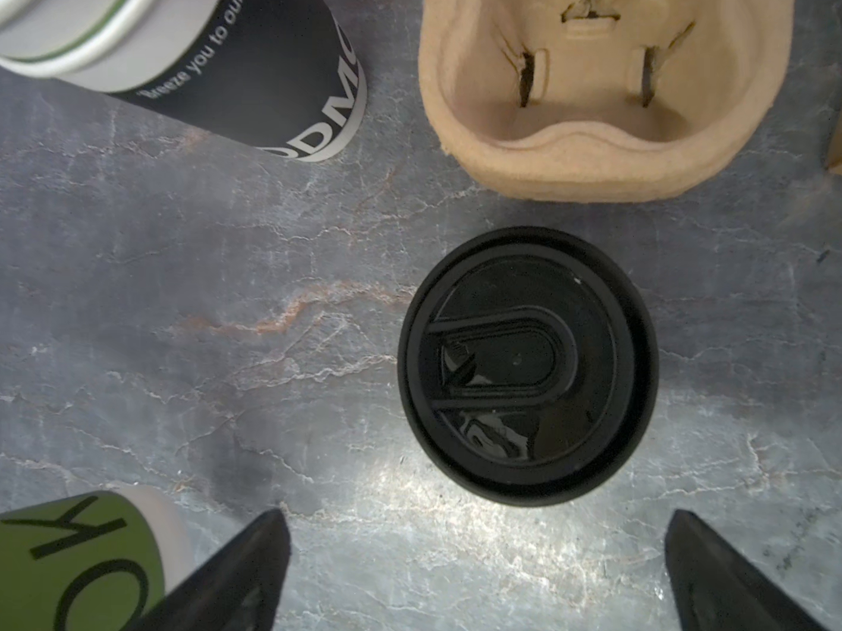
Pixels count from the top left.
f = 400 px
If the green cup stays put and the black lid is nudged sideways toward it, is the black lid nudged left or right?
Answer:
left
With scissors working up from the picture's bottom, which of the green cup or the black lid do they reach first?
Answer:
the green cup
In a photo editor, should I drag the black lid left or right to bring it horizontally closer to the green cup?
Answer:
left
If you spun the picture half a turn, which of the green cup or the black lid would sit lower in the frame?
Answer:
the black lid
